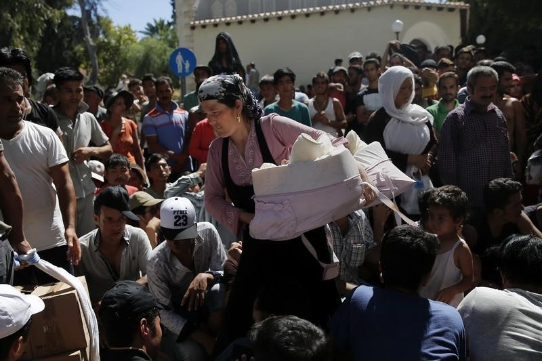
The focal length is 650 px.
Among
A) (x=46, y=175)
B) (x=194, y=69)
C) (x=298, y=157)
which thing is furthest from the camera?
(x=194, y=69)

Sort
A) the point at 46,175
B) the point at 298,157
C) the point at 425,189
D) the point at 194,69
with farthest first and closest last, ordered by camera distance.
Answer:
the point at 194,69
the point at 425,189
the point at 46,175
the point at 298,157

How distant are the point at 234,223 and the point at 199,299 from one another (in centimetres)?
98

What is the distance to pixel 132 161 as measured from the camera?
7453 mm

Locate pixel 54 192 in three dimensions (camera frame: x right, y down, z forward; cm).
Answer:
(-141, 8, 424)

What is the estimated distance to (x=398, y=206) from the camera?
17.3ft

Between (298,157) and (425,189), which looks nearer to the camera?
(298,157)

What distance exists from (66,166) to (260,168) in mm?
1755

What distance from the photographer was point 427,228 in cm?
438

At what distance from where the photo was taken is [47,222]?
419 cm

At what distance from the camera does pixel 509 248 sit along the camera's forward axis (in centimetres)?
319

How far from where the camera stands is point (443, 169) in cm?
548

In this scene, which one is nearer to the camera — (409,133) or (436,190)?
(436,190)

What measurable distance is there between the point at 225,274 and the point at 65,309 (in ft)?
4.20

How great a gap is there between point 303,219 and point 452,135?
2.87 meters

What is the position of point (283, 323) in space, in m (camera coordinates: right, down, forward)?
(0.05, 0.55, 2.50)

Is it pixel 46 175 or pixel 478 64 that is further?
pixel 478 64

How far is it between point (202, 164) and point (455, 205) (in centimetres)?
297

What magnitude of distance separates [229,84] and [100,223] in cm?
193

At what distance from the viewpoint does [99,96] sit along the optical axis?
8312 millimetres

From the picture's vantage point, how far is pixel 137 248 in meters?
4.73

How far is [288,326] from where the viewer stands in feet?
8.16

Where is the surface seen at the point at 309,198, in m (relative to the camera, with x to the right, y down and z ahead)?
(0.17, 0.08, 2.96)
